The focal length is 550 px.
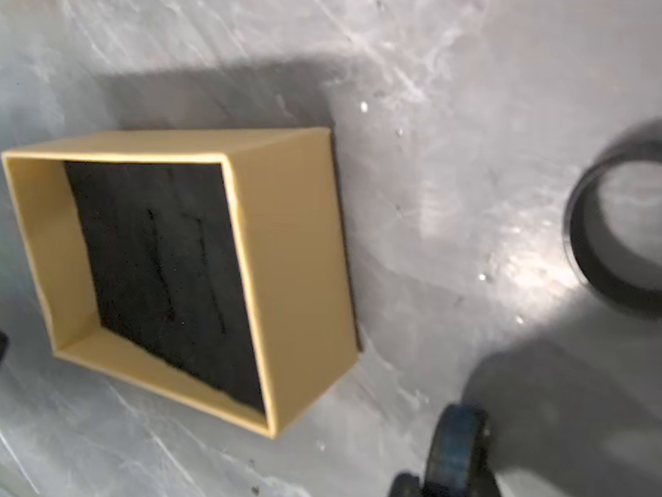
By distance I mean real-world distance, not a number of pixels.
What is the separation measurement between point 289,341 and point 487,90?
0.06 meters

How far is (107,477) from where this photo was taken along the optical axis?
22.6 cm

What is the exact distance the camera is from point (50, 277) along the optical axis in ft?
0.49

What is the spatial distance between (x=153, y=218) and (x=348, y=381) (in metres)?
0.05

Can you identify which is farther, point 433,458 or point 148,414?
point 148,414

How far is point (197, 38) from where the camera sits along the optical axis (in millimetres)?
125

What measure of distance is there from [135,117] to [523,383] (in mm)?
112

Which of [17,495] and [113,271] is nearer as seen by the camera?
[113,271]

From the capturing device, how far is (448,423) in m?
0.10

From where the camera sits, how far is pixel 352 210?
11.1cm

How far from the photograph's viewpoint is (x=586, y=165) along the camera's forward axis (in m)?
0.08

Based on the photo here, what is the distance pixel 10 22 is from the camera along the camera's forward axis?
6.83 inches

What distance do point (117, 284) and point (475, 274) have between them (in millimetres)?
90

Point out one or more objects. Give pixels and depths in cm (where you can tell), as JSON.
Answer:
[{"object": "black foam", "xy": [165, 265], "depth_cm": 12.8}, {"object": "tan box", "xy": [291, 257], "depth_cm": 10.3}, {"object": "black ring", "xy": [455, 445]}]

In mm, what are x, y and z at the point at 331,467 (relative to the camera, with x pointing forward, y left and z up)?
(140, -2, -49)

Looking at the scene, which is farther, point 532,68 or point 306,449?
point 306,449

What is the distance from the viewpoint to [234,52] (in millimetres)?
119

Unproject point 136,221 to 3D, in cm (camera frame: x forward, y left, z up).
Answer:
(13.2, 4.2, 0.6)
